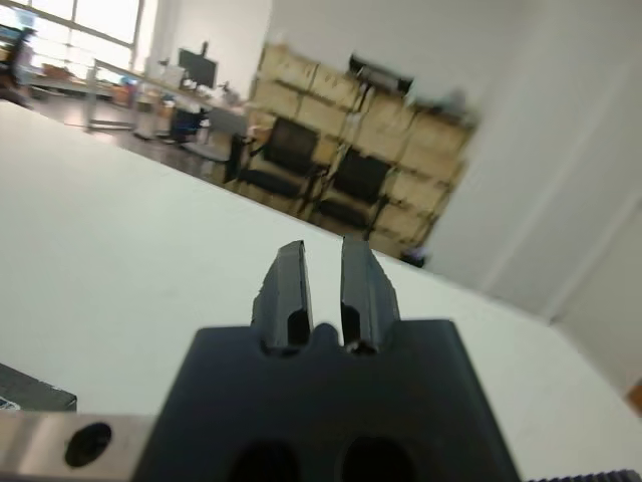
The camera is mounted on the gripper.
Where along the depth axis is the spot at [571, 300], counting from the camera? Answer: I'd say 217.4 centimeters.
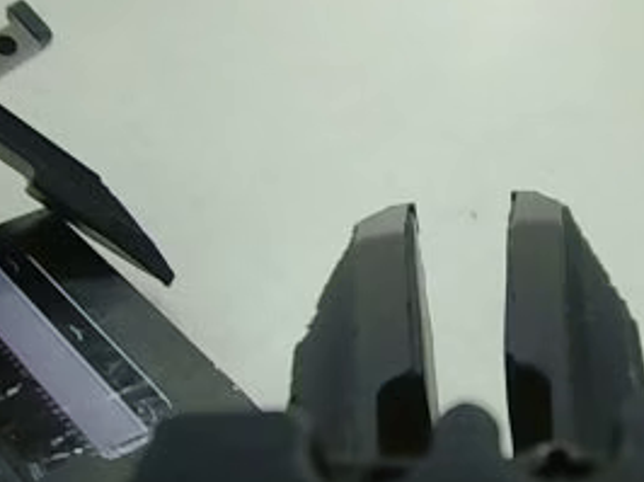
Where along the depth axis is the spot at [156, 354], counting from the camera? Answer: I'd say 21.0 centimeters.
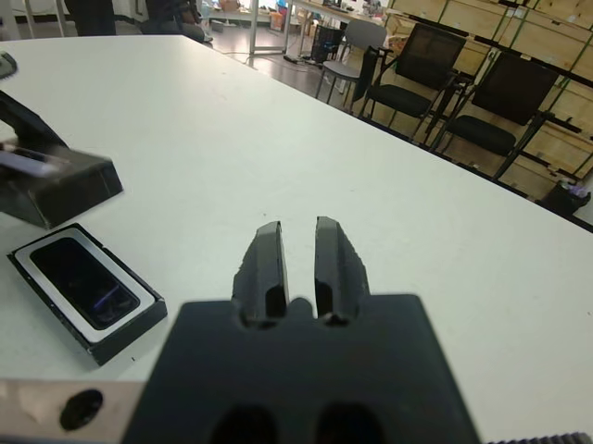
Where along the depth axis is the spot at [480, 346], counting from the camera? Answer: I'd say 24.7 centimeters.
